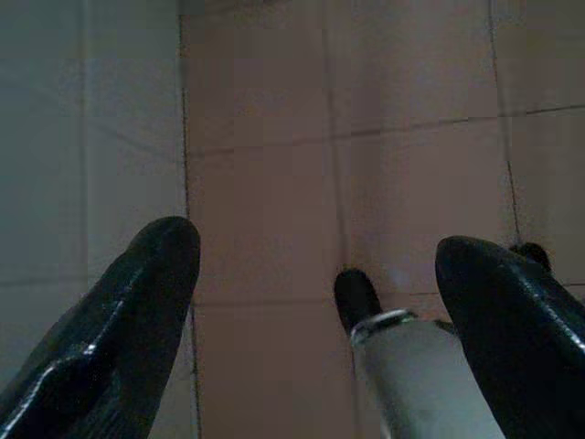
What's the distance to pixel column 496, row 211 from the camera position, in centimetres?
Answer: About 62.5cm.
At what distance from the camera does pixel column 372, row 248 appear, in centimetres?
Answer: About 65.3cm.
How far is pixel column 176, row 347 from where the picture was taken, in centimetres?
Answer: About 8.7cm.
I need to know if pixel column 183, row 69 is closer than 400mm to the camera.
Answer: Nope.
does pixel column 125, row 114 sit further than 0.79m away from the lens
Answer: Nope.
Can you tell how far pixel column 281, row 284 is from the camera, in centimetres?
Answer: About 67.8cm.
